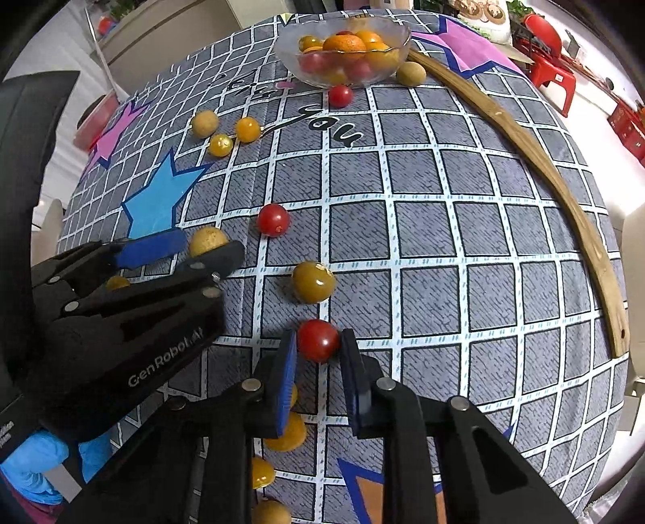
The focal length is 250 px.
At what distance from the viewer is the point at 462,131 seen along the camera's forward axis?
0.468 feet

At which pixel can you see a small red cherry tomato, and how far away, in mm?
(317, 339), 114 mm

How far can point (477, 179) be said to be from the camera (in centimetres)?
13.1

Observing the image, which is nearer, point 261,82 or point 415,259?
point 415,259

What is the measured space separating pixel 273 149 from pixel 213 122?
8.0cm

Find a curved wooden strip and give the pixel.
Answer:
[544, 161]

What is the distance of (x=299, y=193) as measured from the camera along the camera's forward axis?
15.6 cm

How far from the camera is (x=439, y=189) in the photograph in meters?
0.136

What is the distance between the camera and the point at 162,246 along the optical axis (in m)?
0.146

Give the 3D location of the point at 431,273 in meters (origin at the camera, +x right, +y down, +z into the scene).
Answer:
(0.063, -0.001, 0.126)

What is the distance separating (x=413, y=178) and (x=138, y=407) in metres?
0.273

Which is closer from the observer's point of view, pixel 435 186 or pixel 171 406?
pixel 171 406

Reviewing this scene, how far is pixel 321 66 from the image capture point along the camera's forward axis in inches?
5.82

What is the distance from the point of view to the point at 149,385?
61mm

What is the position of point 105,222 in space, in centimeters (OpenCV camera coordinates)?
(-25.4, -6.4, 21.4)

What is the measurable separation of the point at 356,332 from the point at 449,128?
0.165 meters

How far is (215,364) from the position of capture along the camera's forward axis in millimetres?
140

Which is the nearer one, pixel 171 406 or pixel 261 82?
pixel 171 406

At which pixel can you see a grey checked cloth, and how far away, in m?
(444, 242), 0.128 m

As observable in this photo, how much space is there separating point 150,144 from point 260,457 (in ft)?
1.120
